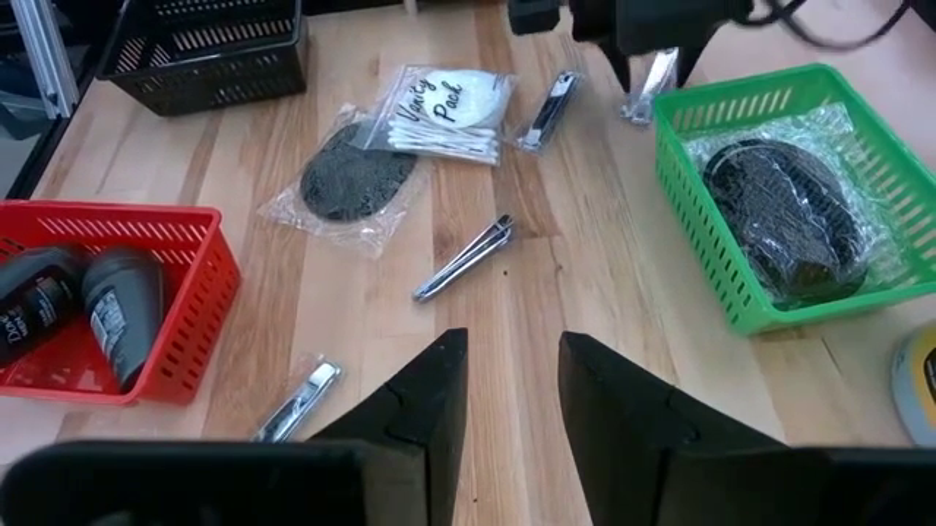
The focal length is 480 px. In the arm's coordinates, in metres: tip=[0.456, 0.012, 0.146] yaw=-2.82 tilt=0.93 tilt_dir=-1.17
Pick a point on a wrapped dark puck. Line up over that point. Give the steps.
Wrapped dark puck: pixel (784, 190)
Going straight down, the gripper lands at: (519, 467)
Error right in the picture ≈ 0.151 m
Error up in the picture ≈ 0.130 m
Picture right, in the arm's axes = (cos(yaw), sin(yaw)) = (cos(-2.82), sin(-2.82)) = (-0.949, -0.316)
Picture up, in the arm's axes = (-sin(yaw), cos(yaw)) = (0.316, -0.949)
Move = error right × picture right + error up × picture up = 0.151 × (-0.949, -0.316) + 0.130 × (0.316, -0.949) = (-0.102, -0.171) m
New position = tip + move = (0.456, 0.012) + (-0.102, -0.171) = (0.354, -0.159) m
Length of the move = √((-0.102)² + (-0.171)²) = 0.199 m
Lined up already (within 0.02 m)? 0.199 ≥ 0.02, so no
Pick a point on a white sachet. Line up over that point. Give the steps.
White sachet: pixel (438, 101)
Going straight down, the gripper lands at: (519, 467)
Error right in the picture ≈ -0.047 m
Error up in the picture ≈ 0.248 m
Picture right, in the arm's axes = (cos(yaw), sin(yaw)) = (cos(-2.82), sin(-2.82)) = (-0.949, -0.316)
Picture up, in the arm's axes = (-sin(yaw), cos(yaw)) = (0.316, -0.949)
Move = error right × picture right + error up × picture up = -0.047 × (-0.949, -0.316) + 0.248 × (0.316, -0.949) = (0.123, -0.220) m
New position = tip + move = (0.456, 0.012) + (0.123, -0.220) = (0.579, -0.208) m
Length of the move = √(0.123² + (-0.220)²) = 0.252 m
Lined up already (within 0.02 m)? 0.252 ≥ 0.02, so no
